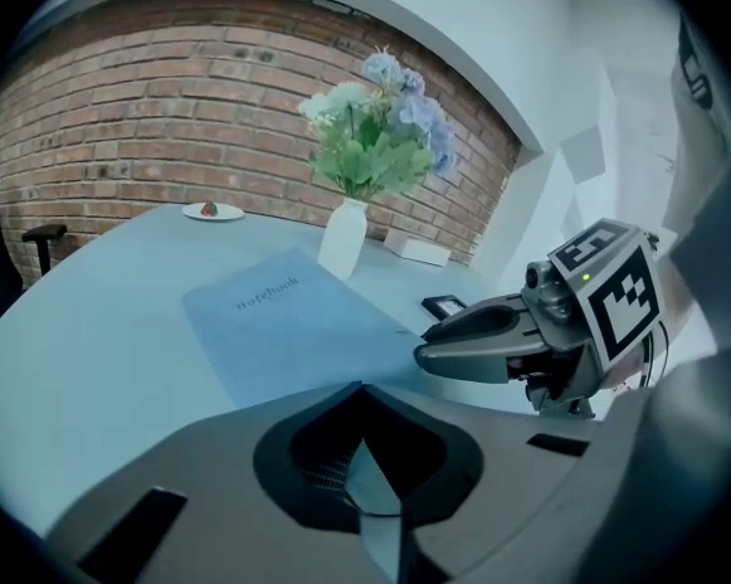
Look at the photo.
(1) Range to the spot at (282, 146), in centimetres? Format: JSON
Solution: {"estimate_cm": 40}
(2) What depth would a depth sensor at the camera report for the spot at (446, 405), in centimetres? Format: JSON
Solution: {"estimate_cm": 7}
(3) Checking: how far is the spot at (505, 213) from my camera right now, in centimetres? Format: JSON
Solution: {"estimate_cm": 74}
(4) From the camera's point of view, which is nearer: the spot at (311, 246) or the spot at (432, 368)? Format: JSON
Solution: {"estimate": "spot at (432, 368)"}
